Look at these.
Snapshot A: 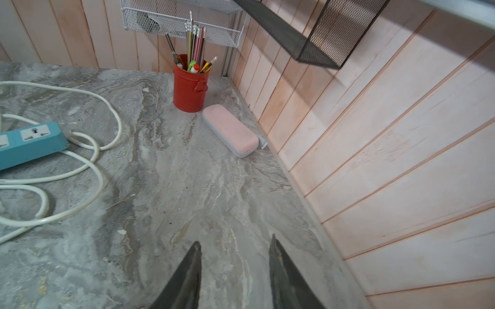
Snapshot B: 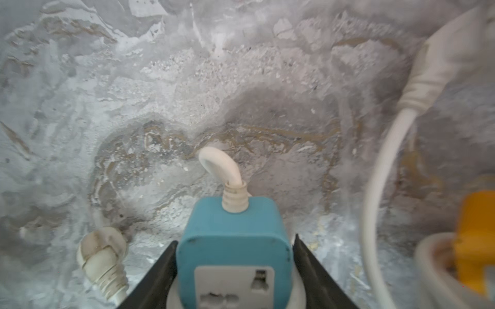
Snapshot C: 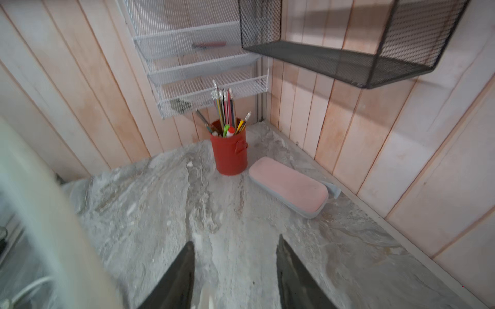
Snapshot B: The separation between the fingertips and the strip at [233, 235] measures 3.4 cm.
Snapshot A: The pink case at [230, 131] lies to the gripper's left.
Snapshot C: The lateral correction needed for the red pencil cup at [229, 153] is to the left.
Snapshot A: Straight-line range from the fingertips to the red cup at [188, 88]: 43.5 cm.
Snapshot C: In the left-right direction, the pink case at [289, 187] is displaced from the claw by 10.8 cm to the right.
